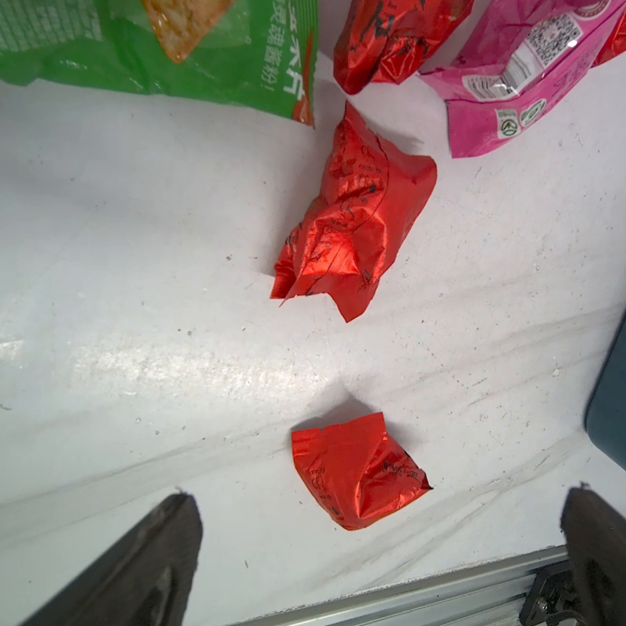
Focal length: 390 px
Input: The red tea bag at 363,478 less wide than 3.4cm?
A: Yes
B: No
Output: B
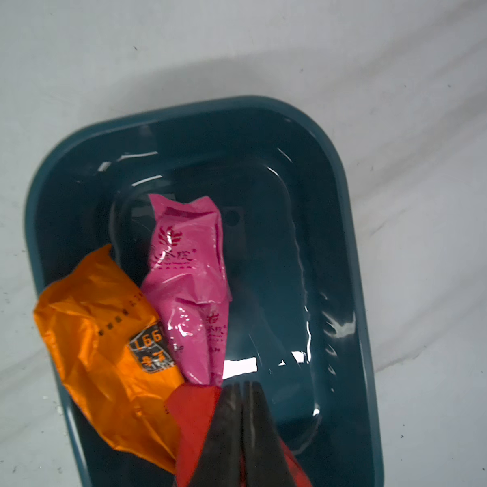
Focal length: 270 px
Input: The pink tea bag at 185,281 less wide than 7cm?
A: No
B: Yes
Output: B
